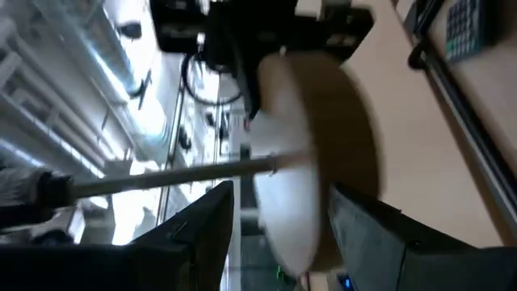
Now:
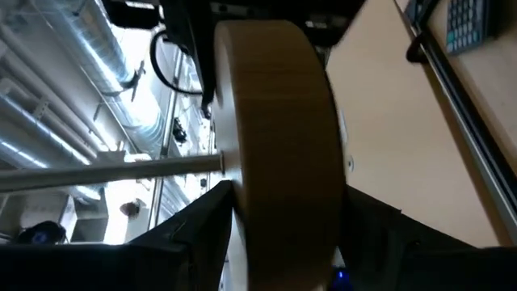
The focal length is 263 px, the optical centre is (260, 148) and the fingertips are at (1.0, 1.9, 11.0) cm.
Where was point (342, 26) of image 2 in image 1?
[353, 43]
